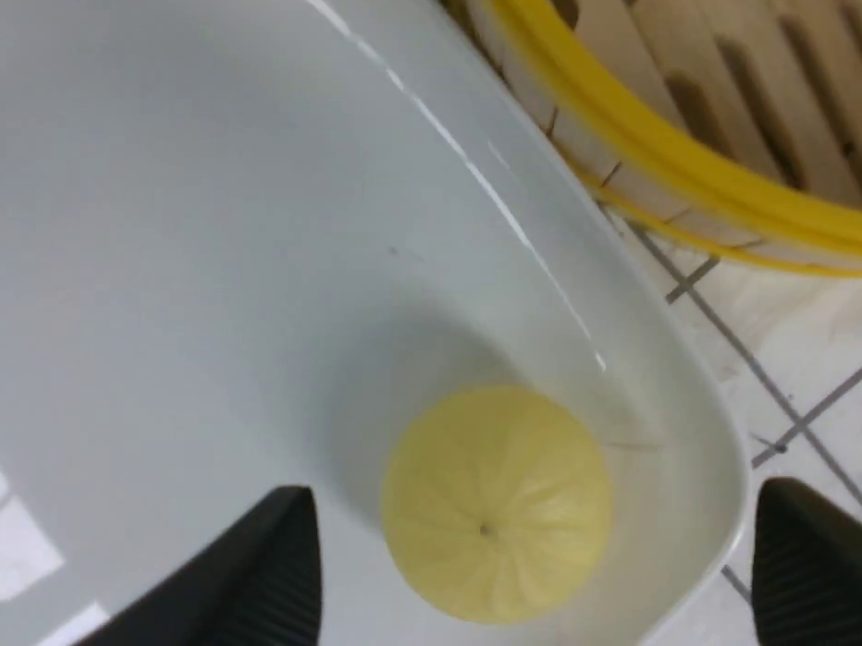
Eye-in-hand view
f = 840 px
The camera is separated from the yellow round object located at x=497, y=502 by 18.4 cm.
